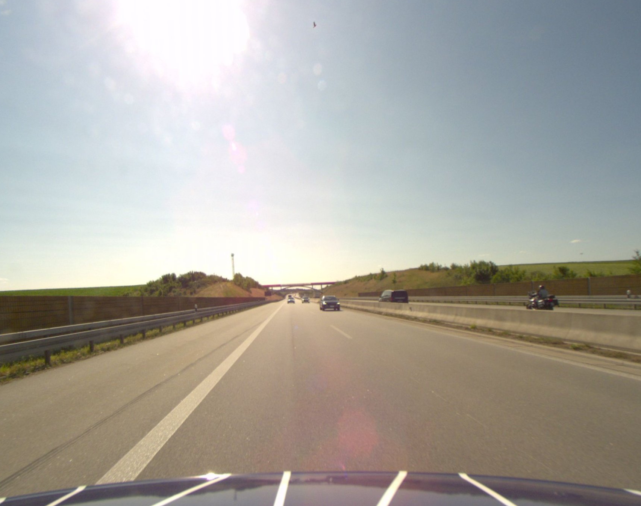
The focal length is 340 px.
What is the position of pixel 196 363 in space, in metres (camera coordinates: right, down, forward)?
(-3.28, 2.87, 8.36)

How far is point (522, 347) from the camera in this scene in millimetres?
9969

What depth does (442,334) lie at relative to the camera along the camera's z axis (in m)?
13.4

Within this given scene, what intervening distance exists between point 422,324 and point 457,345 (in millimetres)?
6923

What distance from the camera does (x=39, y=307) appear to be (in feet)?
32.4

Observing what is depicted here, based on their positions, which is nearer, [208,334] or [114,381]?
[114,381]

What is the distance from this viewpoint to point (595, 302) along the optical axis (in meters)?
18.6

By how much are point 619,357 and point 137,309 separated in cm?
1820

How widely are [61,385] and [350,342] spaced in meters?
8.40

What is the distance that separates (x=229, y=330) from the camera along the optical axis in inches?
662

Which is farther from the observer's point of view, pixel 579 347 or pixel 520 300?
pixel 520 300

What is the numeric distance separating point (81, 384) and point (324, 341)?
760cm

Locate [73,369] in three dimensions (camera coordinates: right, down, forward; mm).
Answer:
(-6223, 2900, 7708)

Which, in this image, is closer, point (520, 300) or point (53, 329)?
point (53, 329)

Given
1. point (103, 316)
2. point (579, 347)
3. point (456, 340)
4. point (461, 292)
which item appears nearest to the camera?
point (579, 347)

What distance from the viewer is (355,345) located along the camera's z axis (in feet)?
36.0

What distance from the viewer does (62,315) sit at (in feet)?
35.7

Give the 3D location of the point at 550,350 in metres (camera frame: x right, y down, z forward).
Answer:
(5.91, 2.58, 9.27)

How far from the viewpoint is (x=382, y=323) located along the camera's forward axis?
18.7 metres

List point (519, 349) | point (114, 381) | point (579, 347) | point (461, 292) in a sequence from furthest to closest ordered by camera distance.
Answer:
point (461, 292), point (519, 349), point (579, 347), point (114, 381)

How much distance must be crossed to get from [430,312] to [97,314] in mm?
16250

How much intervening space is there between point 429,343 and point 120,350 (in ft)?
33.7

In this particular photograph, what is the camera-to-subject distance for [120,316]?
14.8m
